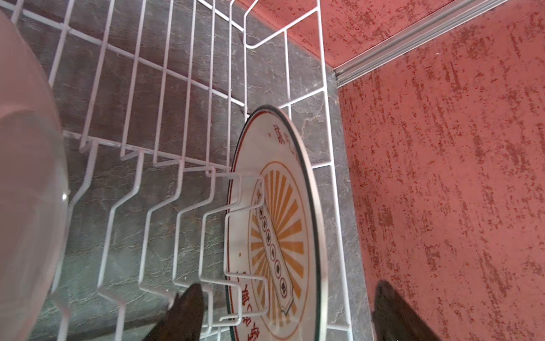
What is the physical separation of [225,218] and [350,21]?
0.42 m

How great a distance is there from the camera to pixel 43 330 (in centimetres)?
18.2

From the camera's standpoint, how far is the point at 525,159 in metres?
0.38

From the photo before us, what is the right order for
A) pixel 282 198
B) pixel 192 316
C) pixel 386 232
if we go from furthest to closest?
pixel 386 232 > pixel 282 198 > pixel 192 316

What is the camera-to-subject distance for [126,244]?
22.2 cm

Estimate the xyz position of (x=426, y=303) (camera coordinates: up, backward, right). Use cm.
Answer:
(-23.2, -47.2, 29.1)

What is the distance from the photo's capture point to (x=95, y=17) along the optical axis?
0.776ft

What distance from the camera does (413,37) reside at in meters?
0.49

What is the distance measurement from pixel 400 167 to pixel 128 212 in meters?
0.50

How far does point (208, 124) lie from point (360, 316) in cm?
39.8

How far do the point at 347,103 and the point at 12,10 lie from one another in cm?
58.4

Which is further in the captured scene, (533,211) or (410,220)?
(410,220)

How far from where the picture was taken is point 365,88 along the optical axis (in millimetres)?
594

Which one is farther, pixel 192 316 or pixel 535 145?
pixel 535 145

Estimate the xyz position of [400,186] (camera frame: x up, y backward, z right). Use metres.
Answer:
(-0.030, -0.520, 0.272)

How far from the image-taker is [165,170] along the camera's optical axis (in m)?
0.26

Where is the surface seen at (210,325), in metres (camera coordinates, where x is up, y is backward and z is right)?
(-0.133, -0.246, -0.056)

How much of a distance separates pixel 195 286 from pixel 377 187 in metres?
0.53

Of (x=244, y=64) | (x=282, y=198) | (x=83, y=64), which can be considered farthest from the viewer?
(x=244, y=64)

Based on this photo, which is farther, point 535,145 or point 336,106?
point 336,106

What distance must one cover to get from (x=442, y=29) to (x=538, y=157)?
0.898ft

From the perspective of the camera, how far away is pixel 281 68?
1.412ft

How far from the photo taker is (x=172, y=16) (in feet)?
0.96
